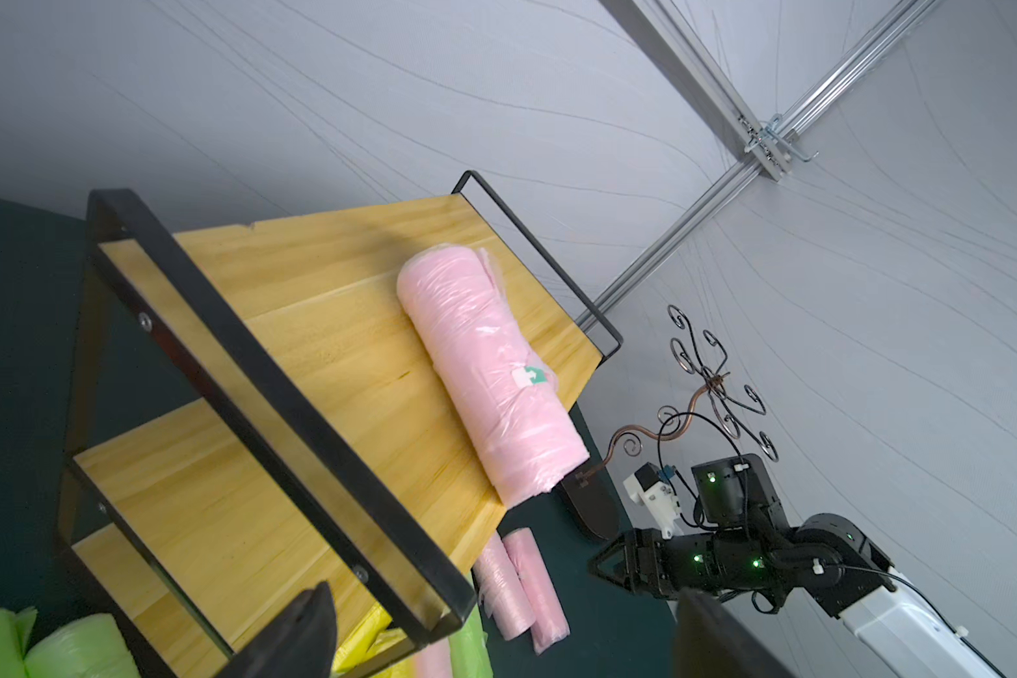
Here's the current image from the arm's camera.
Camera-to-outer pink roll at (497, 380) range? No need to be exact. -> 0.22 m
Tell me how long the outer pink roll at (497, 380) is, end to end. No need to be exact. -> 0.13 m
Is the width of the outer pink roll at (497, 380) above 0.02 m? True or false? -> true
